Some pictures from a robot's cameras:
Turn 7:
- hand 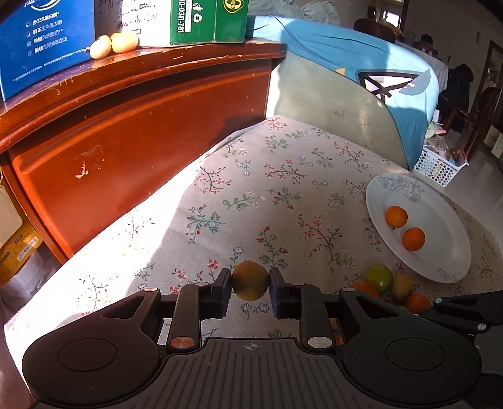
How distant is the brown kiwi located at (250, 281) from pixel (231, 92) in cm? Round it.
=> 30 centimetres
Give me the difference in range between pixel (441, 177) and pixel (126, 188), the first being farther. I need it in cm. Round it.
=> 73 centimetres
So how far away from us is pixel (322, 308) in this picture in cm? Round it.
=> 8 centimetres
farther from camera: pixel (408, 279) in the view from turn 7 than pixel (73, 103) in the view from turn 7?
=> Yes
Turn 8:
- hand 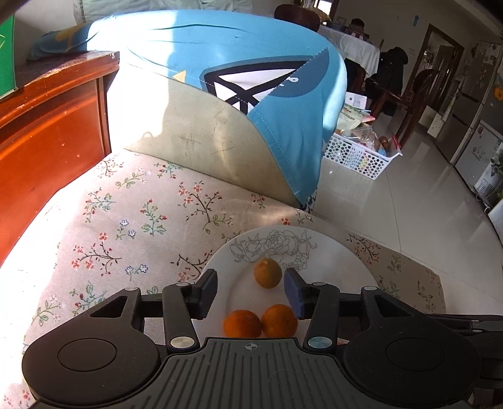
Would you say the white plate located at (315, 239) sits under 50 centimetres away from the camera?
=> Yes
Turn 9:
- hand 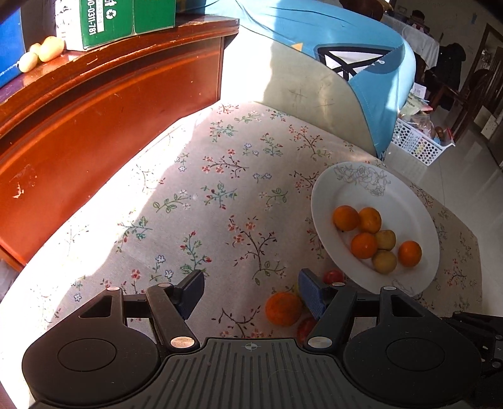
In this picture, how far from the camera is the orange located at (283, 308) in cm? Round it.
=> 19 centimetres
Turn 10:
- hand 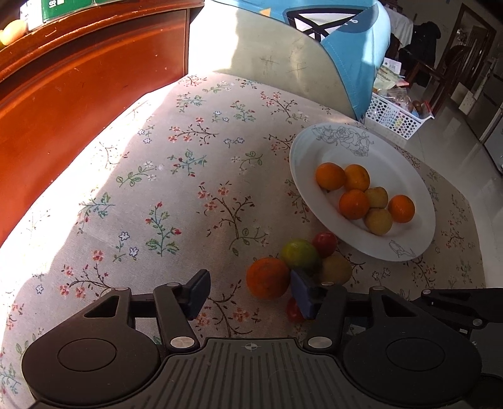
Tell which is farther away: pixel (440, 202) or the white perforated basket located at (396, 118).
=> The white perforated basket located at (396, 118)
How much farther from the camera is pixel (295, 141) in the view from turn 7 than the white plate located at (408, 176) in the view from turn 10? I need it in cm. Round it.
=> 13 centimetres
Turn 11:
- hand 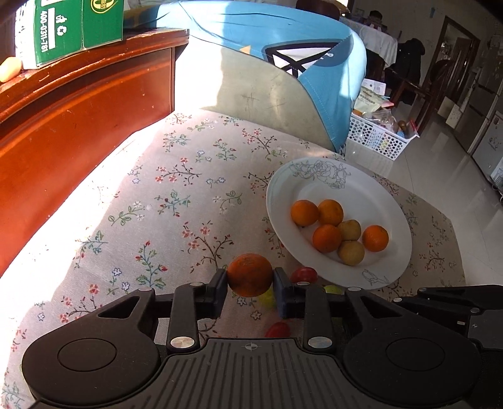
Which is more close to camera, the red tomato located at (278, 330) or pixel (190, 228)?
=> The red tomato located at (278, 330)
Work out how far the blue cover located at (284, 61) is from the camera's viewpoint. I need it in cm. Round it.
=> 30 centimetres
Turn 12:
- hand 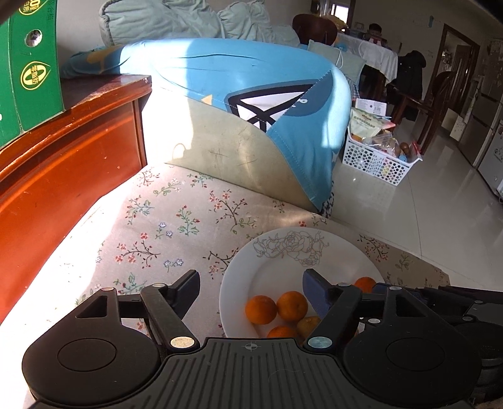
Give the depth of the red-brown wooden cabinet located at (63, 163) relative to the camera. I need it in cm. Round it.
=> 23 centimetres
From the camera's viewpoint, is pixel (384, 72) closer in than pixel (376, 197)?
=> No
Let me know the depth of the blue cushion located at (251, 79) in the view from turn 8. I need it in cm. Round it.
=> 21 centimetres
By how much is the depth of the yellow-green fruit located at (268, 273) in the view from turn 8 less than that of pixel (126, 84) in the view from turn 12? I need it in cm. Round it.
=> 4 centimetres
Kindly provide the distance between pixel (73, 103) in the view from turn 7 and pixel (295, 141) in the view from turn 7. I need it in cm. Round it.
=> 35 centimetres
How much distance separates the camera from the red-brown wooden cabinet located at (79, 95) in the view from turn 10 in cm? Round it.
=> 19 centimetres
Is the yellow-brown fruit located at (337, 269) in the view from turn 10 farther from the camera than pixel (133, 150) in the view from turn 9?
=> No
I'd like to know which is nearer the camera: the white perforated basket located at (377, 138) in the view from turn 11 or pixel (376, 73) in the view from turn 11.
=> The white perforated basket located at (377, 138) in the view from turn 11
